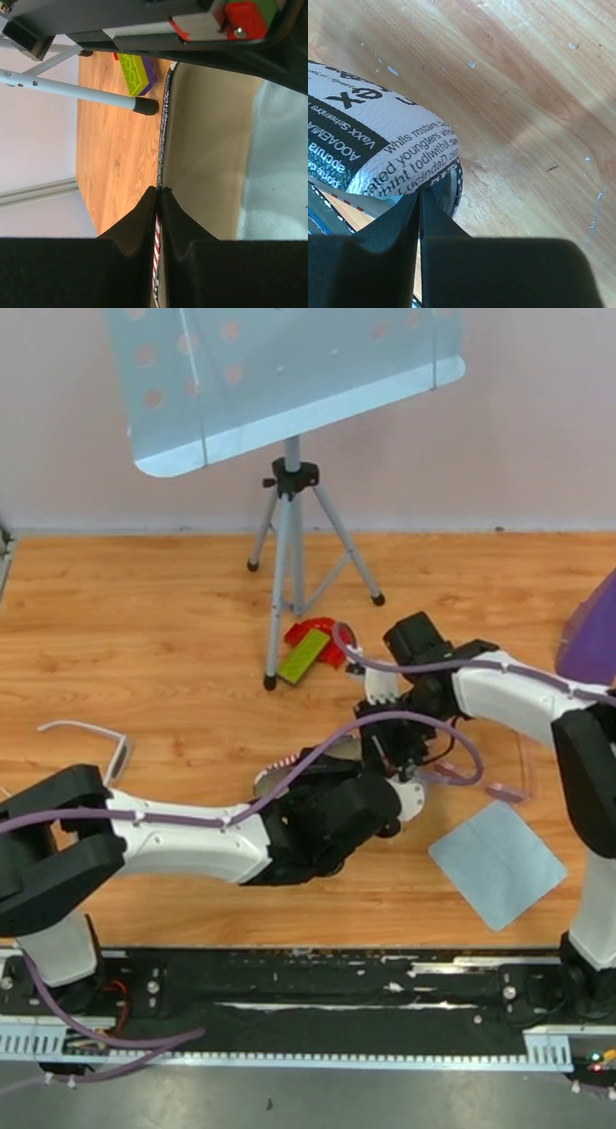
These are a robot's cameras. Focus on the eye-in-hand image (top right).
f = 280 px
(1) I need to line up with the printed lid at <354, 138>. How far sideways?
Solution: left by 1.7 centimetres
